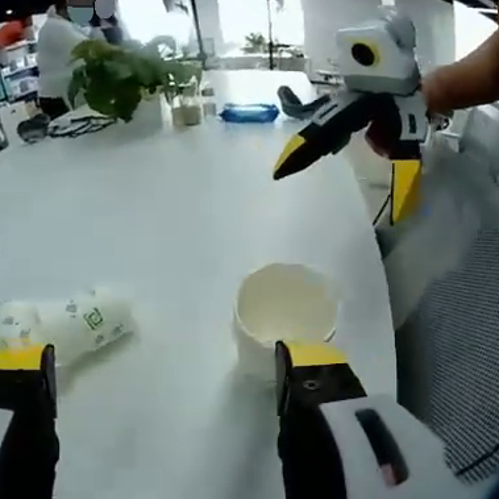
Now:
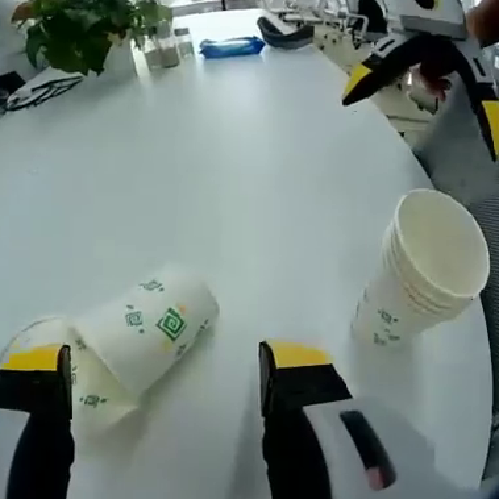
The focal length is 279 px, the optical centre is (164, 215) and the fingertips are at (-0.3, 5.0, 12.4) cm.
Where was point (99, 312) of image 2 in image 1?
[53, 301]
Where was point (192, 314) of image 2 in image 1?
[110, 315]
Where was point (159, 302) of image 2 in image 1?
[91, 303]
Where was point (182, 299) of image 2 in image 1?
[105, 305]
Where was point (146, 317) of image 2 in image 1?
[80, 310]
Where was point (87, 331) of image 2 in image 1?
[42, 310]
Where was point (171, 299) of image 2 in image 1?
[98, 302]
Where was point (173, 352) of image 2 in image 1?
[92, 338]
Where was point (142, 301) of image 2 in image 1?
[80, 300]
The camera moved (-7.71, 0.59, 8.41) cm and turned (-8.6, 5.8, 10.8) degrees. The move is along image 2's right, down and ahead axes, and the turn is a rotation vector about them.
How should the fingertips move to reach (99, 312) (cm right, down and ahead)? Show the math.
Match in image 1: (53, 301)
Lens distortion: too large to triangulate
Depth by eye ~ 16.1 cm
Right of the camera ~ -4.0 cm
Down from the camera ~ 6.0 cm
From the fingertips = (right, down, depth) - fingertips = (-4.0, 6.0, 16.1) - (-0.3, 5.0, 12.4) = (-3.7, 1.0, 3.7) cm
Between the fingers? no
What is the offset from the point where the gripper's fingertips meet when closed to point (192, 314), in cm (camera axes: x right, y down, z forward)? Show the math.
Match in image 1: (110, 315)
Lens distortion: small
Without the rotation = (110, 315) rotated by (8.6, -5.8, -10.8) degrees = (99, 282)
Shift in x = 99 - 192 = -93 px
Pixels from centre = 99 - 164 = -65 px
Depth = (focal length * move right - pixels from centre * move ahead) / shift = (279 * (-7.71) - (-65) * 8.41) / (-93) = (-2151.09 - (-546.65)) / (-93) = -1604.44 / (-93) = 17.3 cm
Right of the camera ~ 1.9 cm
Down from the camera ~ 6.3 cm
From the fingertips = (right, down, depth) - fingertips = (1.9, 6.3, 17.3) - (-0.3, 5.0, 12.4) = (2.2, 1.3, 4.9) cm
Between the fingers? no
